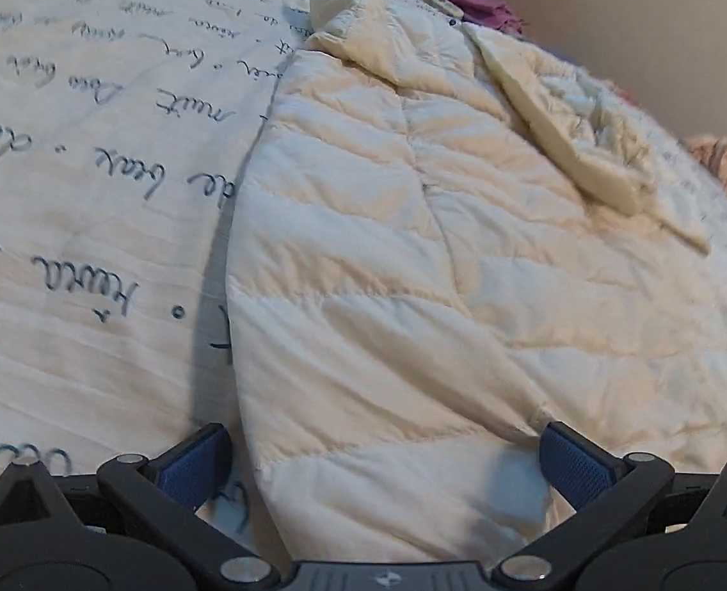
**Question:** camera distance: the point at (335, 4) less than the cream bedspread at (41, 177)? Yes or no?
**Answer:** No.

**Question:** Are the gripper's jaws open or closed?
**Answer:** open

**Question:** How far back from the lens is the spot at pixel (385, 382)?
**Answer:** About 16cm.

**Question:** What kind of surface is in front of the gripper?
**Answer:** It is a pale cloth, like a bedspread, printed with dark handwriting-style words.

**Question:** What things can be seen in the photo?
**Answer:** a cream quilted garment, a pale cloth with printed writing, some purple fabric, a wall and the gripper's jaws

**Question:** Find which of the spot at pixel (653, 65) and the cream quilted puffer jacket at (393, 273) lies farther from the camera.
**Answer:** The spot at pixel (653, 65).

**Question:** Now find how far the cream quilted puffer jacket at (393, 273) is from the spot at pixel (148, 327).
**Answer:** About 10cm.

